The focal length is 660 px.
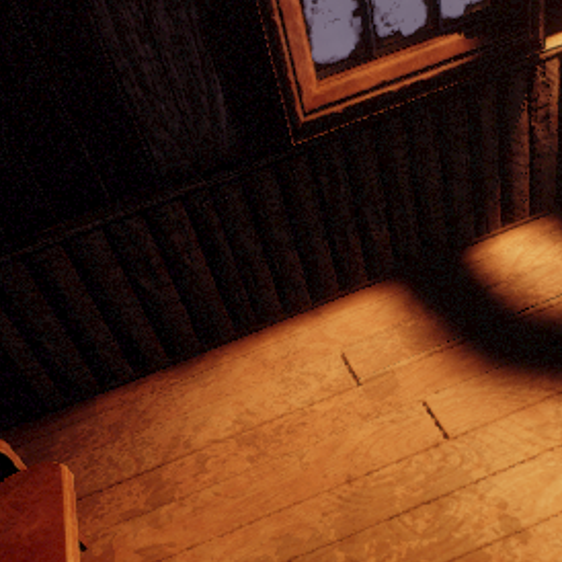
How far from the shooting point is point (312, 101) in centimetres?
292

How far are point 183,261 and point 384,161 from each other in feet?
3.39

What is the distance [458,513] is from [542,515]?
0.29 metres

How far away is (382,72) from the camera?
2.95m

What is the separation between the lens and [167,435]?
2.94 meters

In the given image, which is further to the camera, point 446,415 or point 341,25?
point 341,25

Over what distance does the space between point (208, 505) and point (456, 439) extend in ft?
3.37

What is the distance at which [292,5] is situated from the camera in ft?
8.98

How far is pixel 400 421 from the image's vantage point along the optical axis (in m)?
2.64

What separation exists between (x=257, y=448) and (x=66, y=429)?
1.04 metres

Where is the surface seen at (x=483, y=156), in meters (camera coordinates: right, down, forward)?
(0.98, -0.57, 3.30)

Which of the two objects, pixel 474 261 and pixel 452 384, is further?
pixel 474 261

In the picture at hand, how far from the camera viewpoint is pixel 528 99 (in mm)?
3225

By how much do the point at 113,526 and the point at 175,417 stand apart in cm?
61

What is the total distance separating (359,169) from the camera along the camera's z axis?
10.3ft

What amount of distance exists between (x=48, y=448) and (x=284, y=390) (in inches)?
46.0

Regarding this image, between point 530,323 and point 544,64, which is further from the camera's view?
point 544,64

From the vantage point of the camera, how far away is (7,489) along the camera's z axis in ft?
7.13

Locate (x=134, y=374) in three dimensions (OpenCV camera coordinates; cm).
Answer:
(-74, 49, 333)

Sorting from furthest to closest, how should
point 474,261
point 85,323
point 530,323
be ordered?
1. point 474,261
2. point 85,323
3. point 530,323

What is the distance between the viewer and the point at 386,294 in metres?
3.38

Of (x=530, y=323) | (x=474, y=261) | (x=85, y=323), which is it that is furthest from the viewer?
(x=474, y=261)

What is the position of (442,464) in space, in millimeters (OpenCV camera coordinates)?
(621, 710, 2407)
